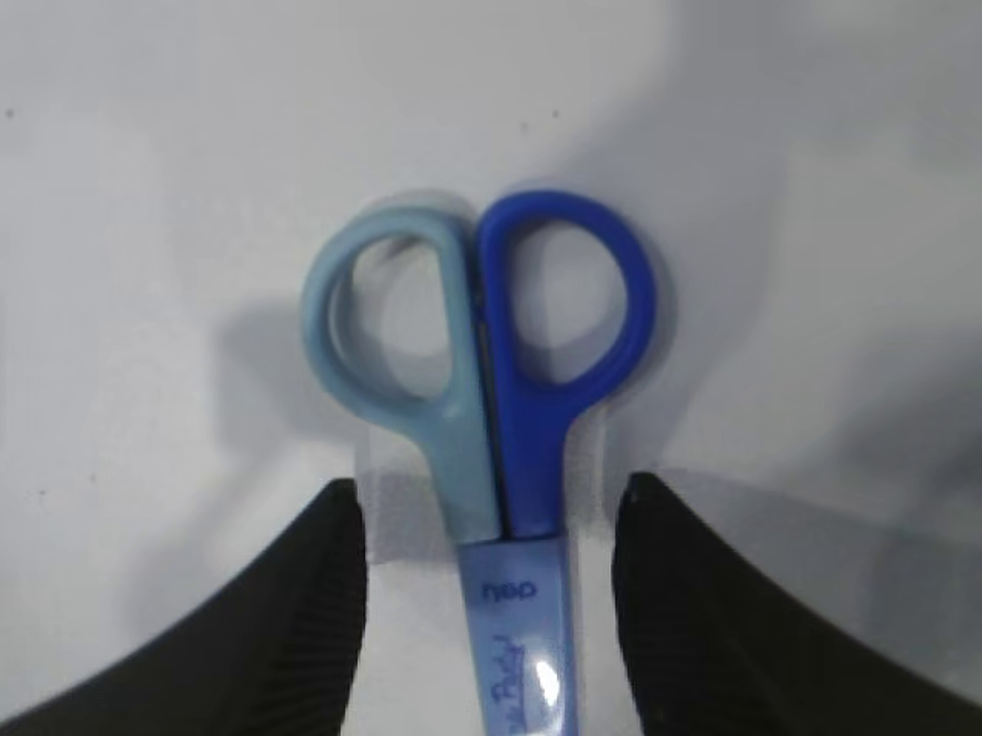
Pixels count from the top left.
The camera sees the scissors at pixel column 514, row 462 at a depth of 118 millimetres.
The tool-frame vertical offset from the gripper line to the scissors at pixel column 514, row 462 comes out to 7 millimetres up.
